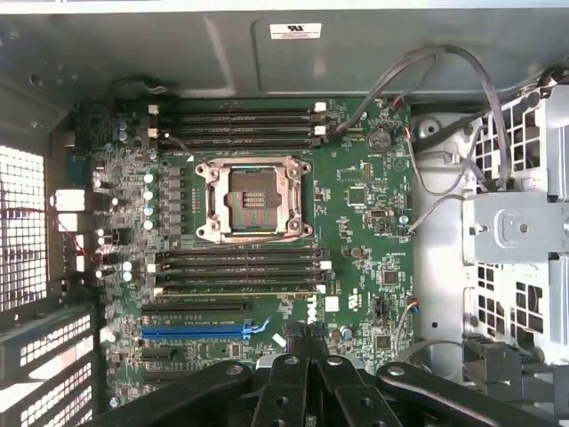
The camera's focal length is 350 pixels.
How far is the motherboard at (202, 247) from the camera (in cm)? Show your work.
Real span ≈ 28.5 cm
Opposite edges: (91, 255), (409, 235)
Span in pixels = sqrt((409 - 91)^2 + (255 - 235)^2) = 319 px
Distance = focal length * real span / span in pixels = 350 * 28.5 / 319 = 31.3 cm
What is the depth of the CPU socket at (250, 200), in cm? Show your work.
Real span ≈ 8.3 cm
Opposite edges: (206, 201), (301, 199)
Span in pixels = sqrt((301 - 206)^2 + (201 - 199)^2) = 95 px
Distance = focal length * real span / span in pixels = 350 * 8.3 / 95 = 30.6 cm
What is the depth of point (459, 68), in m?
0.263
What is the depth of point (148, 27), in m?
0.202
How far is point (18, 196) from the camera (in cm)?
24.8
